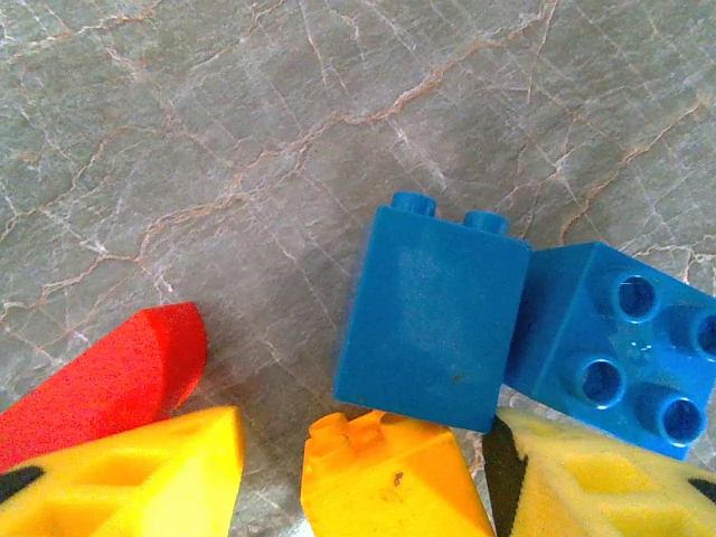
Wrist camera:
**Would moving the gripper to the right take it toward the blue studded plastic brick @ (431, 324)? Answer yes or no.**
yes

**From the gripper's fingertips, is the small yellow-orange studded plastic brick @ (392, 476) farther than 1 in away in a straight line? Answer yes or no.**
no

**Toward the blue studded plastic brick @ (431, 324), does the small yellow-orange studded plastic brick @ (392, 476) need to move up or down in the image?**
up

